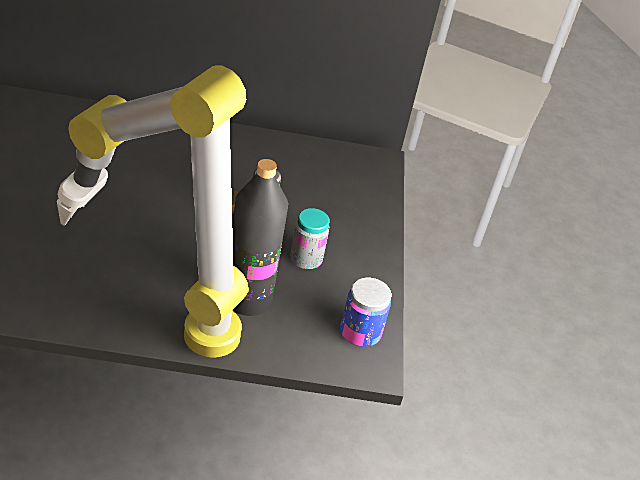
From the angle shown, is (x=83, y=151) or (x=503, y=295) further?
(x=503, y=295)

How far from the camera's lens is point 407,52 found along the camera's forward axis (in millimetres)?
2049

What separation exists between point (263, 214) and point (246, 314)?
237 millimetres

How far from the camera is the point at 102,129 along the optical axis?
1.411 metres

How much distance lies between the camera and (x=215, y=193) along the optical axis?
4.468 ft

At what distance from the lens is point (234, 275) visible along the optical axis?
1.517 metres

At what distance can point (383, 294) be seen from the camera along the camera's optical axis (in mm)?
1586

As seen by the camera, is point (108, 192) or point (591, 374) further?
point (591, 374)

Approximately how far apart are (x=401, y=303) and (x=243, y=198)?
40.7 centimetres

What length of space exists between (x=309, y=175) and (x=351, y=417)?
0.847 m

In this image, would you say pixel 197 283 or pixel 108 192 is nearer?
pixel 197 283

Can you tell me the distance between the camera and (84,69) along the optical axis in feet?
7.018

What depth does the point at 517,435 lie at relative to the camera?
2.569 m

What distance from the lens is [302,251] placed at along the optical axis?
5.648 feet

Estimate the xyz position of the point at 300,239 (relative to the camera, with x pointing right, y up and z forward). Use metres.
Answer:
(-0.036, 0.001, 1.707)

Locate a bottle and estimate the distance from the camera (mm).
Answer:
(259, 237), 1518 mm

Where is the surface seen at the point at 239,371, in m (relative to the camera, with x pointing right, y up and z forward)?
(-0.136, -0.222, 1.555)

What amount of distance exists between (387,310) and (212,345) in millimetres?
305
